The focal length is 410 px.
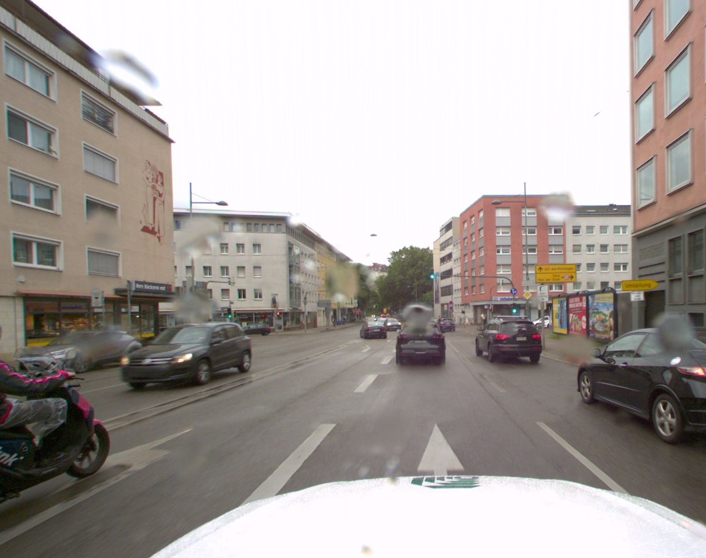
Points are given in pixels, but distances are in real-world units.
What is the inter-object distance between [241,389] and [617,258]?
61589mm

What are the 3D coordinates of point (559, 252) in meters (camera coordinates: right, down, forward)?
(30.56, -4.04, 56.89)

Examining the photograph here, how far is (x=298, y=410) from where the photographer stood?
760cm

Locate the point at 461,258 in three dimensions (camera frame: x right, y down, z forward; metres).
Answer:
(19.10, -3.58, 70.23)

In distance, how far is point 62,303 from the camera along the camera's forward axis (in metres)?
28.6

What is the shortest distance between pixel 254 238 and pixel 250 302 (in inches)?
329

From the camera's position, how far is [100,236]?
27.6m

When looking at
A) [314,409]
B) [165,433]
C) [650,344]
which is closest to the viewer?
[650,344]

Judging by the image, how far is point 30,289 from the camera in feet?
75.4

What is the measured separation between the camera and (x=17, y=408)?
386 cm

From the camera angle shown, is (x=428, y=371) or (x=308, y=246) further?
(x=308, y=246)

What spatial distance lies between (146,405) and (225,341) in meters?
3.86

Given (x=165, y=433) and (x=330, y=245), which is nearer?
(x=165, y=433)

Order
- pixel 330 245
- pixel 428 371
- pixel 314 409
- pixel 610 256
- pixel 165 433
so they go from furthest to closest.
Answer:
pixel 330 245, pixel 610 256, pixel 428 371, pixel 314 409, pixel 165 433

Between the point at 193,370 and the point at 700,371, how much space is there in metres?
11.0

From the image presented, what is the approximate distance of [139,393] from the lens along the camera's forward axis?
10742mm

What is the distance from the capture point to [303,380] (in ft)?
37.8

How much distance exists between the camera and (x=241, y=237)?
193 feet

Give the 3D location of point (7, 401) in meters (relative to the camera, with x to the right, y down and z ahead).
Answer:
(-2.47, 0.92, 3.58)

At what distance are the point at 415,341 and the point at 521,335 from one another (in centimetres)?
390

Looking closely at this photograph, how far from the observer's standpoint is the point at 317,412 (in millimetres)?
7358

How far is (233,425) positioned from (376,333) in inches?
1062

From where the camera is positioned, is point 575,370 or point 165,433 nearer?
point 165,433
